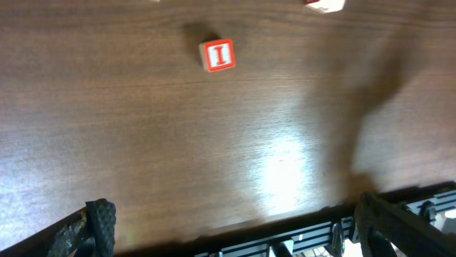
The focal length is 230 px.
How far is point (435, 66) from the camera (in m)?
0.380
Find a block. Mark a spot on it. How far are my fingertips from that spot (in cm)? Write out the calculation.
Where the fingertips would meet: at (226, 210), depth ≈ 9.5 cm
Block: at (216, 50), depth ≈ 24.4 cm
Ahead = object depth − fingertip depth = 24.4 − 9.5 = 14.9 cm
Right of the fingertips ≈ -1.2 cm
Down from the fingertips ≈ -11.6 cm
Distance = √(ahead² + right² + down²) = √(14.9² + (-1.2)² + (-11.6)²) = 18.9 cm
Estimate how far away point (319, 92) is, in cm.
33.4
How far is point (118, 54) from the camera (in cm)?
24.7
